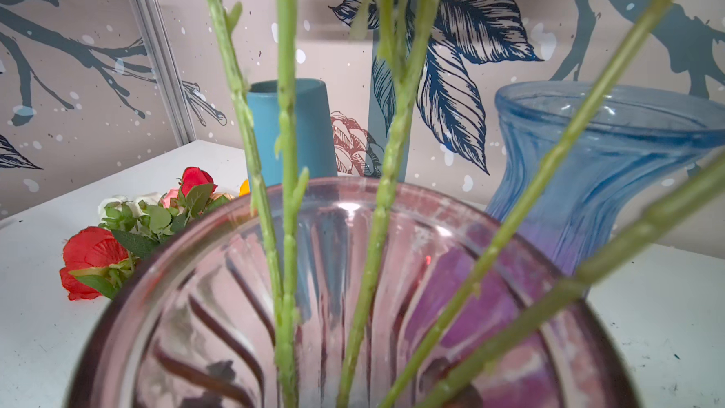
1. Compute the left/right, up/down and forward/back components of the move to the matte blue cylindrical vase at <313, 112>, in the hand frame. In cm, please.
1.2 left, then 6.4 up, then 16.1 forward
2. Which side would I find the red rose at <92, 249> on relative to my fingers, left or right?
left
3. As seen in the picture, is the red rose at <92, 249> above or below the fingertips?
above
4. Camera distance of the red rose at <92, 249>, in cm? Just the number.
33.2
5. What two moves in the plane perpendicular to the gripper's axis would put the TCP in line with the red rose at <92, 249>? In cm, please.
28.6 left, then 8.8 down
